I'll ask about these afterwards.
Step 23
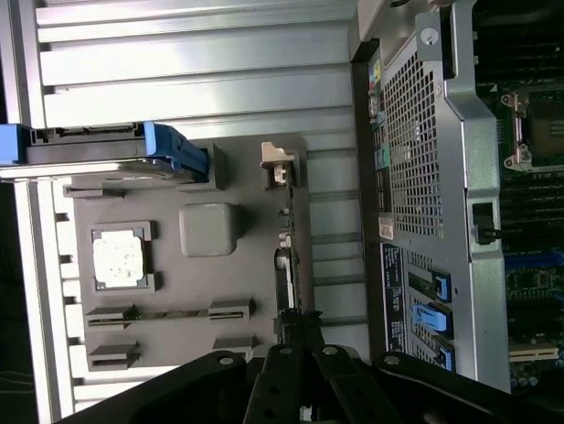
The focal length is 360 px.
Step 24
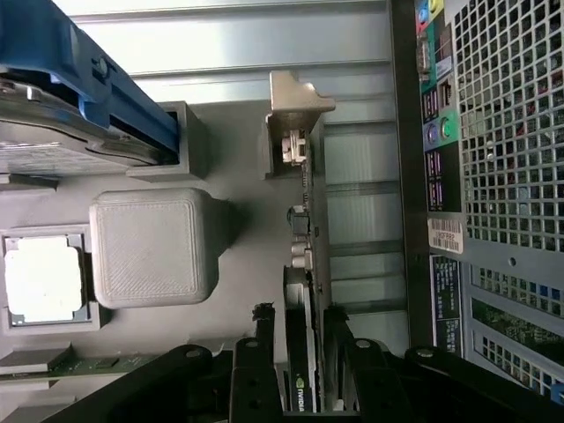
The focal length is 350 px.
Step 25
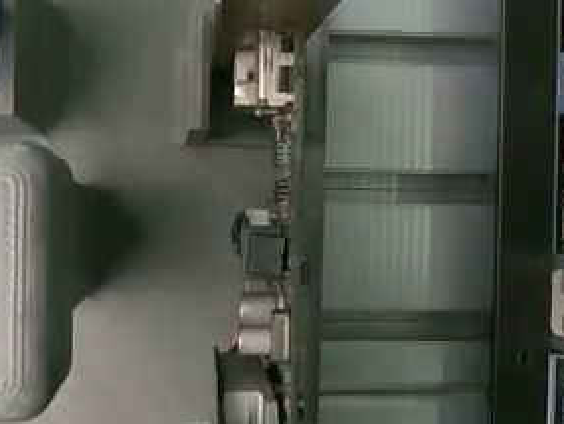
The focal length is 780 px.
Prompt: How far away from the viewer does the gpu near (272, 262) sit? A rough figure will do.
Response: Maybe 149mm.

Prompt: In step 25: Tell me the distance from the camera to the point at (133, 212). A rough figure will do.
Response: It's roughly 212mm from the lens.

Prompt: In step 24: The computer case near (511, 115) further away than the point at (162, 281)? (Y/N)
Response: Y

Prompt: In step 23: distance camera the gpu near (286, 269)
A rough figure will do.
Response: 257mm from the camera.

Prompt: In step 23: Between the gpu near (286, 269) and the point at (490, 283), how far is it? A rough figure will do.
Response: Straight line: 130mm.

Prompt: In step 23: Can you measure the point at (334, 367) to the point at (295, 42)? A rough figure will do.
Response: About 308mm.

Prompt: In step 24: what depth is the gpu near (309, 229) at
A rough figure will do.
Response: It's roughly 152mm from the lens.

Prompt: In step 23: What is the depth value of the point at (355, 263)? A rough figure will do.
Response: 336mm, roughly.

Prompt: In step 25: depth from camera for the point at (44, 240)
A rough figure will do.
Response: Approximately 75mm.

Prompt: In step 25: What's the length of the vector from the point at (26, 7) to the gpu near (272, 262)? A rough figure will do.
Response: I get 86mm.

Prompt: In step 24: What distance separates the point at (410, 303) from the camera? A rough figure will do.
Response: It's roughly 219mm from the lens.

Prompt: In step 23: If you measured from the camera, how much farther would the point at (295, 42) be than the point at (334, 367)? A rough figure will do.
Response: Looks like 235mm.

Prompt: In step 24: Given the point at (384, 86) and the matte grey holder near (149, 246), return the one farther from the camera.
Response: The point at (384, 86) is deeper.

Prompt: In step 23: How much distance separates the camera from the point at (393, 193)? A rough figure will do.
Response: Estimated at 279mm.

